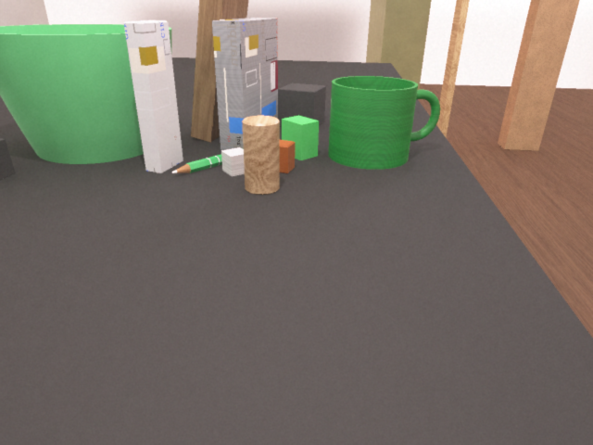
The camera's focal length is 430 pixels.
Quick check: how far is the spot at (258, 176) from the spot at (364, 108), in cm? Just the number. 13
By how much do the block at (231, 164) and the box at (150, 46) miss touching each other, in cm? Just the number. 5
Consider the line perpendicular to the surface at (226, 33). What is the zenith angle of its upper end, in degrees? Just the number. 90
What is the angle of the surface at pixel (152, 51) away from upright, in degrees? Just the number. 0
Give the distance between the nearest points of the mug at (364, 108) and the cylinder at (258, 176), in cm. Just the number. 9
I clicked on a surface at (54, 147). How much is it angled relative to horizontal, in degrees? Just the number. 73
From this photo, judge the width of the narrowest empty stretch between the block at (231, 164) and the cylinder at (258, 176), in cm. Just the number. 3
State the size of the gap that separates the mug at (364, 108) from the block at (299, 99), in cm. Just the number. 7
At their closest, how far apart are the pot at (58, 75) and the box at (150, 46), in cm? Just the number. 1
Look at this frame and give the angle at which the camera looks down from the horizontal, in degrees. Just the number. 27
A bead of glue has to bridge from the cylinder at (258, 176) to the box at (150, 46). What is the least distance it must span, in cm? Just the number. 9
